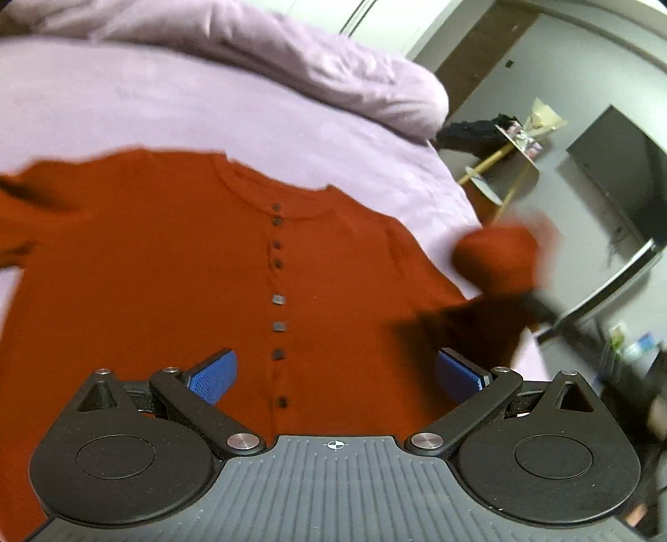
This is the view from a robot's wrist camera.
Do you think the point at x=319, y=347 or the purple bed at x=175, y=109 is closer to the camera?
The point at x=319, y=347
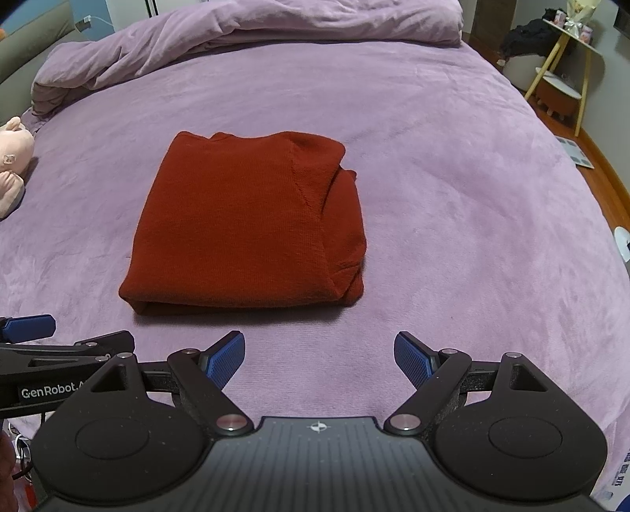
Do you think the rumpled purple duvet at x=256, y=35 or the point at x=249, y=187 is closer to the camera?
The point at x=249, y=187
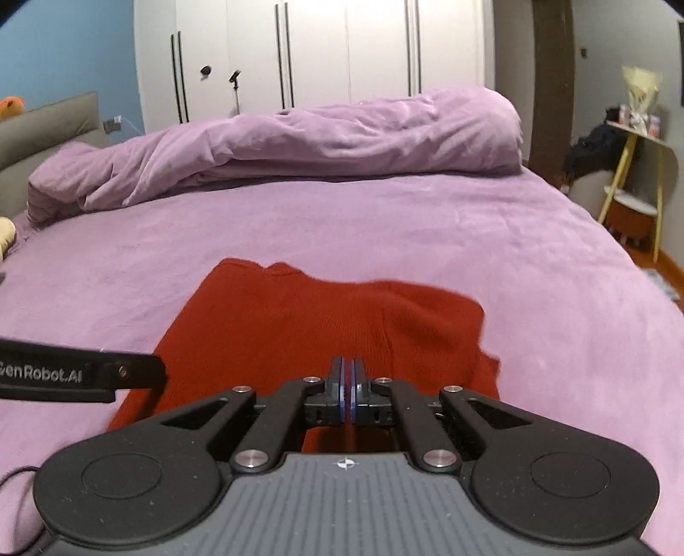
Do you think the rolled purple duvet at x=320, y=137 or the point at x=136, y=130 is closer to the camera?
The rolled purple duvet at x=320, y=137
